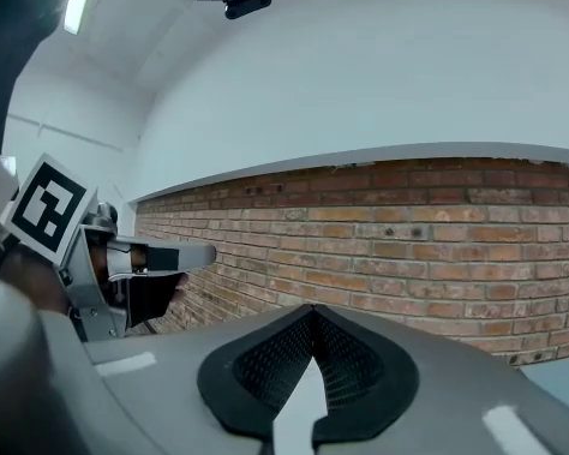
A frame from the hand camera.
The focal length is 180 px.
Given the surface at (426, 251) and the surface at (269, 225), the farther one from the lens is the surface at (269, 225).
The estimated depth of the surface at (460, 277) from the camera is 0.367 m.
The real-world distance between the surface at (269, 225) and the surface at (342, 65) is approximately 0.679 m.
